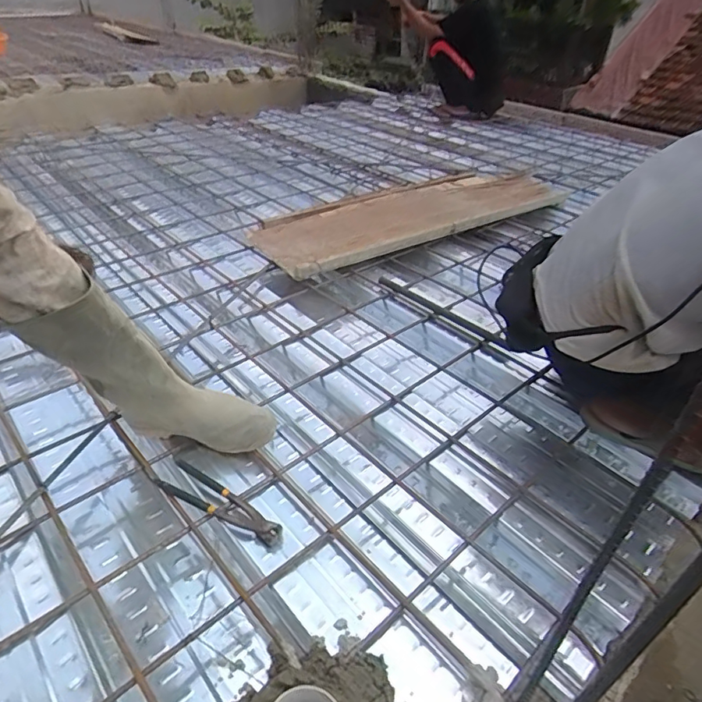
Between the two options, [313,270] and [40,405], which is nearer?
[40,405]

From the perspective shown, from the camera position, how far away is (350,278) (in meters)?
1.484

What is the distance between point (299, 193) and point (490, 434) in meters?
1.498

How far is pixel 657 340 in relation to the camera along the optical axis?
0.776m

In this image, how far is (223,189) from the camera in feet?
6.678

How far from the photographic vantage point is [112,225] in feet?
5.970

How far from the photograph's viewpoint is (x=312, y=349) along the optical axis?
118.0cm

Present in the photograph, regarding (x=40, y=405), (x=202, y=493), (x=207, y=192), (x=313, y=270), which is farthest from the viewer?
(x=207, y=192)

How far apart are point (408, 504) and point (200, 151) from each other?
2.305 meters

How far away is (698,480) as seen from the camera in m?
0.903

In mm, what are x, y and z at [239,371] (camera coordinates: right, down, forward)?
(-252, 47, 1144)

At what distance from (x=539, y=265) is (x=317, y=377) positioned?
513 mm

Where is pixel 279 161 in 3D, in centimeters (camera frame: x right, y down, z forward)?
(-36.6, -97.4, 258.5)

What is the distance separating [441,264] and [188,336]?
850mm

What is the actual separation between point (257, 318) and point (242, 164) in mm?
1424

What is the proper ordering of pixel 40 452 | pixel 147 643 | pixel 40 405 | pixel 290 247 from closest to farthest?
pixel 147 643, pixel 40 452, pixel 40 405, pixel 290 247

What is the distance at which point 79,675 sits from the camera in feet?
1.996

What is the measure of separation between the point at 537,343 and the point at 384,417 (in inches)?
12.63

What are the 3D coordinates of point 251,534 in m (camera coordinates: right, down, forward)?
(-0.154, 0.285, 0.781)

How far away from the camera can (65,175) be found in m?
2.256

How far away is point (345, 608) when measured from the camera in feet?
2.271

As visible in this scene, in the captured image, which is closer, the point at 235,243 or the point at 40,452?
the point at 40,452

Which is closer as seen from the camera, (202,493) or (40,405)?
(202,493)
